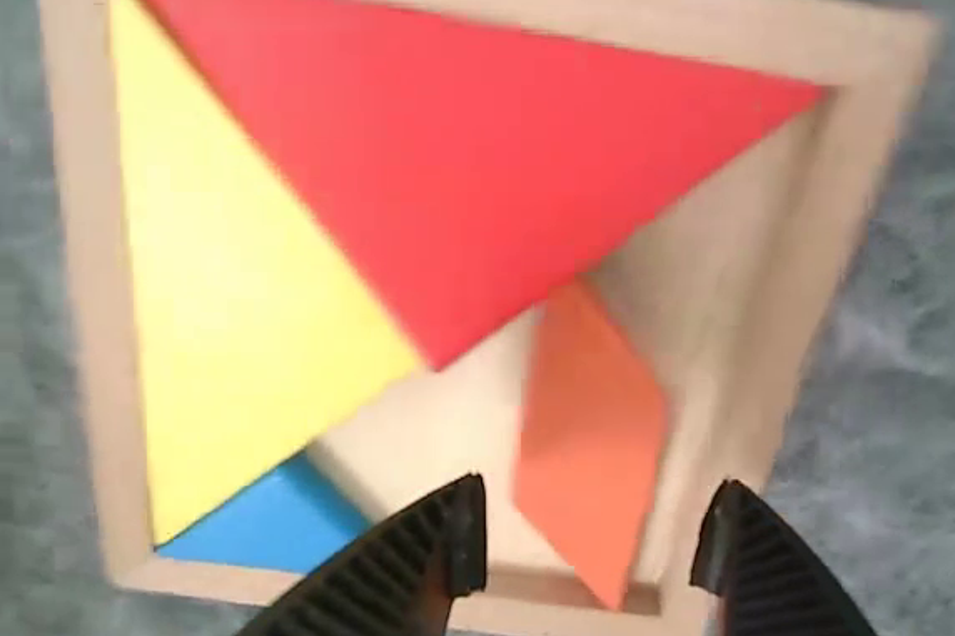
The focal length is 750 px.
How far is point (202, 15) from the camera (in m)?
0.10
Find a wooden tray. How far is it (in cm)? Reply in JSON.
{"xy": [718, 287], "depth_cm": 12.7}
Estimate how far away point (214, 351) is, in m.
0.13
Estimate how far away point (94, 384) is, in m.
0.13
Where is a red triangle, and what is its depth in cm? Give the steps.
Location: (474, 161)
Endpoints: (419, 346), (479, 26)
Size in pixels = √((479 - 419)² + (346 - 26)²) = 326 px
True size ≈ 4.9 cm
Depth = focal length × true size / size in pixels = 750 × 4.9 / 326 = 11.3 cm
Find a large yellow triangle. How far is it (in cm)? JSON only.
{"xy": [266, 341], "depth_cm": 12.5}
